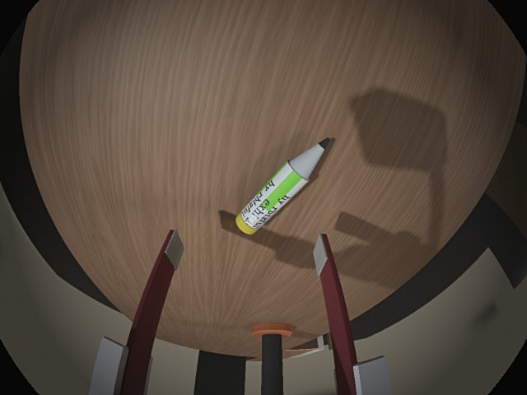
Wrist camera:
Question: By how much, and which way, is the marker off to the side of the gripper?
Answer: 2.1 centimetres to the right

Question: what's the side-to-side gap from the fingers to the spot at pixel column 174, row 131
Answer: 4.9 centimetres to the left

Question: If you want to line up with the spot at pixel column 230, row 228, is it a left or a right move?
Answer: left

Question: What's the remaining forward stroke to the spot at pixel column 230, row 228?
Answer: approx. 3.6 centimetres

Question: find the forward offset of the spot at pixel column 439, row 166 from the fingertips along the gripper's pointing direction
Answer: approx. 3.7 centimetres

Question: sideways move needed to align with the spot at pixel column 439, row 166?
Answer: 17.7 centimetres to the right

